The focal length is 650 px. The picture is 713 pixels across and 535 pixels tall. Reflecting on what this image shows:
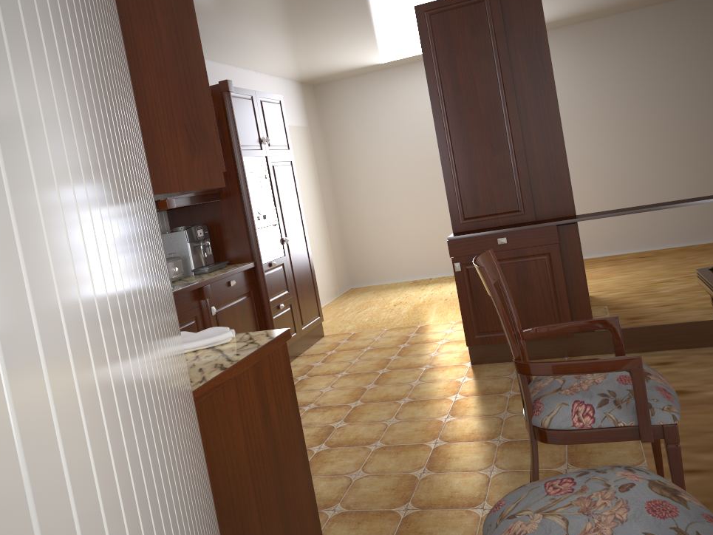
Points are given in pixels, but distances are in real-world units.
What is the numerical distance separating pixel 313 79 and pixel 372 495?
5.48m

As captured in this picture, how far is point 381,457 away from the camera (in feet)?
9.66

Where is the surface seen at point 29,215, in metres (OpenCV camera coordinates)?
(-0.15, -0.02, 0.30)

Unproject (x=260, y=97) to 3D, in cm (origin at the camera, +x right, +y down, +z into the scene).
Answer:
(-73, -129, 487)

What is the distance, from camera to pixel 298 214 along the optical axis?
5263mm

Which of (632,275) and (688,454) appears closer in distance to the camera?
(688,454)

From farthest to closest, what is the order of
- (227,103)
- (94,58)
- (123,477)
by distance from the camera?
(227,103) > (94,58) > (123,477)

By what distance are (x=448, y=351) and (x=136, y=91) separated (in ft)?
10.8

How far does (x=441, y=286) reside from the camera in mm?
6913

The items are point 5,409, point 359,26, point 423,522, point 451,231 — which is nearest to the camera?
point 5,409

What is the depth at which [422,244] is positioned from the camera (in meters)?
7.56

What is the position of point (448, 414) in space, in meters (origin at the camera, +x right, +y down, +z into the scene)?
(0.45, 0.73, 3.29)

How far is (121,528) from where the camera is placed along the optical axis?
38cm

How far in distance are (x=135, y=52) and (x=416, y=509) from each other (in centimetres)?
183

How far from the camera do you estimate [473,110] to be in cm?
385

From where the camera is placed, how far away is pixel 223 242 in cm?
446

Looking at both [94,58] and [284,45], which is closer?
[94,58]

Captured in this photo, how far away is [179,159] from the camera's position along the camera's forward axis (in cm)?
156

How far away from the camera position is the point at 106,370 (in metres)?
0.42

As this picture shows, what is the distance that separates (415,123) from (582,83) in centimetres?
183

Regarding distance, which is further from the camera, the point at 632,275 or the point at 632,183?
the point at 632,183

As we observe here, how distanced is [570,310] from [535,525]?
2.82 meters

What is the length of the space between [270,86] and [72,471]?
648cm
